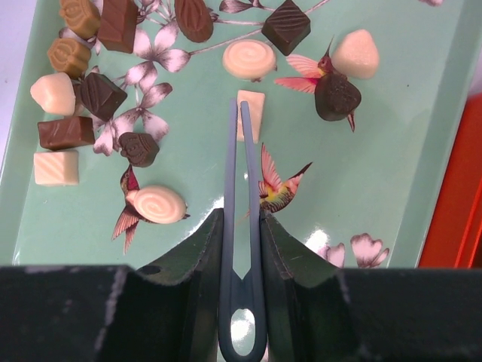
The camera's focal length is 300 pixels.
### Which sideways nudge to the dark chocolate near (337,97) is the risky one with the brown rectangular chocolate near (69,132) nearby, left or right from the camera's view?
left

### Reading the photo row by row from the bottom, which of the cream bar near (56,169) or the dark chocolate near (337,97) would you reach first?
the cream bar

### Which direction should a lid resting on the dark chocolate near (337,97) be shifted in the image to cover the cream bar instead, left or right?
left

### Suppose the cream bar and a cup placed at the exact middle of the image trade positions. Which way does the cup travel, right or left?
left

